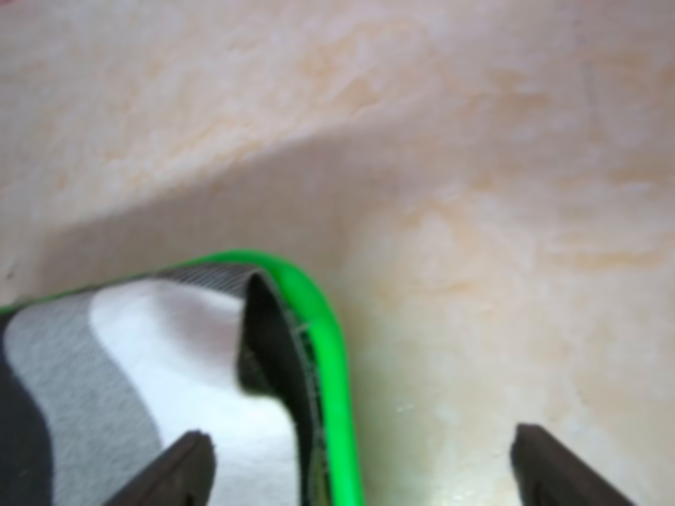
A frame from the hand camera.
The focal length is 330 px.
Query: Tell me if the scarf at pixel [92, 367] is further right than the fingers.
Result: no
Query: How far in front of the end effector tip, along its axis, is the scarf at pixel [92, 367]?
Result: 7.6 centimetres
